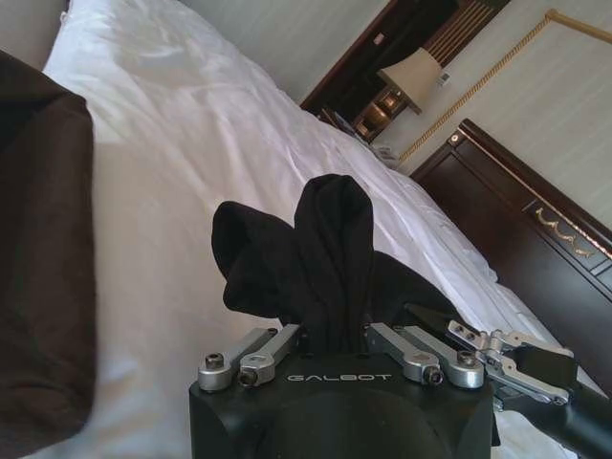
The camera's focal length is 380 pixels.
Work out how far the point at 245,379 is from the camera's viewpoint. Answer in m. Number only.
0.12
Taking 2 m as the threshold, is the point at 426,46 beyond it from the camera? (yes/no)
Yes.
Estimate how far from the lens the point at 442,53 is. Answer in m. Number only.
2.80
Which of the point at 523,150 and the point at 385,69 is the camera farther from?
point at 385,69
